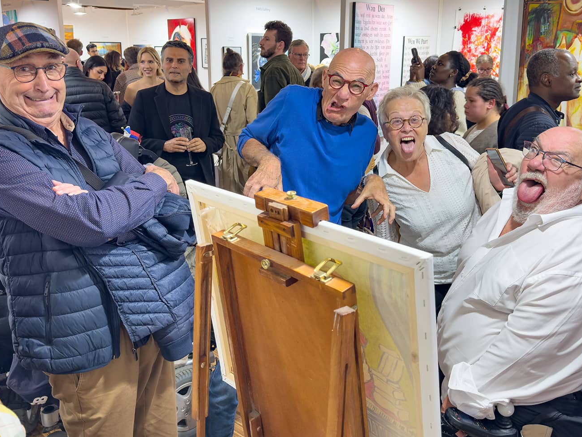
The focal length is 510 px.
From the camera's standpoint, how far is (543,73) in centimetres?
321

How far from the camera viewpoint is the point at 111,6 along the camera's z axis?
1346 centimetres

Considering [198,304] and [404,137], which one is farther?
[404,137]

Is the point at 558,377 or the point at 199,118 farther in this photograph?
the point at 199,118

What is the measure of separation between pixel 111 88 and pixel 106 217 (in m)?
6.94

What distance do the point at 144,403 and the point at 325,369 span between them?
2.96ft

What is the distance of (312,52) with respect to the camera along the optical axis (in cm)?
1153

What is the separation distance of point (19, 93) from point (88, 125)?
27cm

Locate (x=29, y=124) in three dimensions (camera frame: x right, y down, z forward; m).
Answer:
(-0.73, -0.26, 1.43)

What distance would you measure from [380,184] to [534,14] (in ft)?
12.1

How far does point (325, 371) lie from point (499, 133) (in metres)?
2.69

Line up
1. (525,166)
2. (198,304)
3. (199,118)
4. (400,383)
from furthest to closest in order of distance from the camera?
(199,118)
(525,166)
(198,304)
(400,383)

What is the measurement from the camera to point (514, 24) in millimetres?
4862

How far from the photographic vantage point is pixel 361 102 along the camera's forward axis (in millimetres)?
2059

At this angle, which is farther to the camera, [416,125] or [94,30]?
[94,30]

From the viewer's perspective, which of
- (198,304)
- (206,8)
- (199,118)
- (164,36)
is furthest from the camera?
(164,36)

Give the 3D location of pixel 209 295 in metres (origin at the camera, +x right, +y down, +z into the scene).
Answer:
(-0.20, 0.19, 1.27)

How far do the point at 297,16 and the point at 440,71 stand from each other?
650cm

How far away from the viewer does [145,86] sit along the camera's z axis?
4.71 metres

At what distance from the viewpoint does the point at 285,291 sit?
1112 mm

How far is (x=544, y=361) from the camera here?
153cm

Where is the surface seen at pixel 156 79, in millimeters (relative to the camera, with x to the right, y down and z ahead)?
(-1252, -1291, 4729)

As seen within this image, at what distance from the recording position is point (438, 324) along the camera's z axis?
184cm
